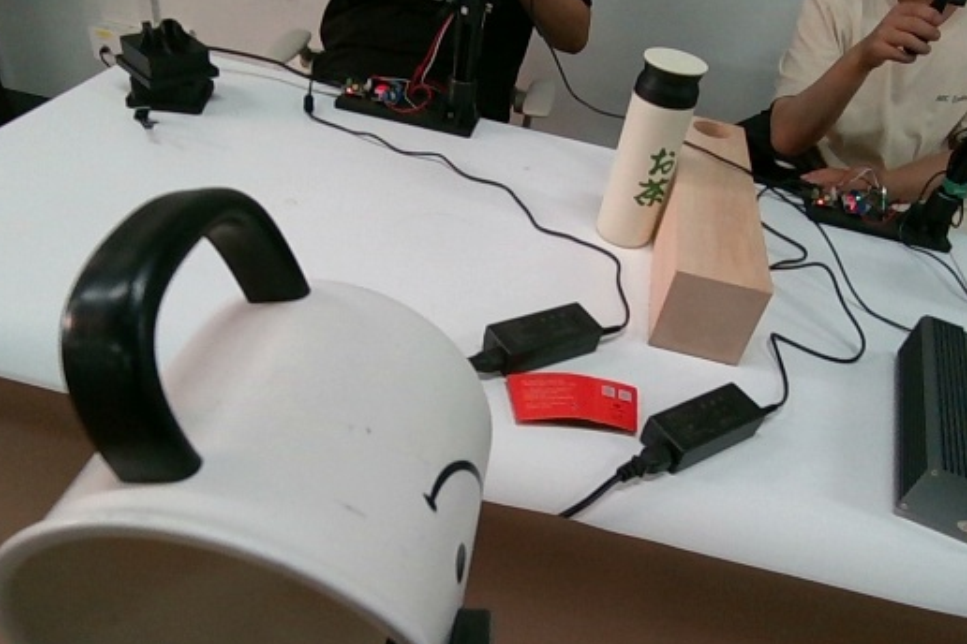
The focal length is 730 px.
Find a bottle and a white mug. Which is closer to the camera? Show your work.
Bottle: at (664, 98), depth ≈ 75.2 cm
White mug: at (268, 519), depth ≈ 11.2 cm
Comparison: 11.2 < 75.2
Closer: white mug
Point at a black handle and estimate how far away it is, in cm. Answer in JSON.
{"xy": [111, 315], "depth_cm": 10.1}
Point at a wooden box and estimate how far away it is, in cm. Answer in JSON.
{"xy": [711, 278], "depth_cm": 67.3}
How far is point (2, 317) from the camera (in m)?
0.617
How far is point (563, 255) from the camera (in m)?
0.829
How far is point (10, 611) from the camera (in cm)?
13.0
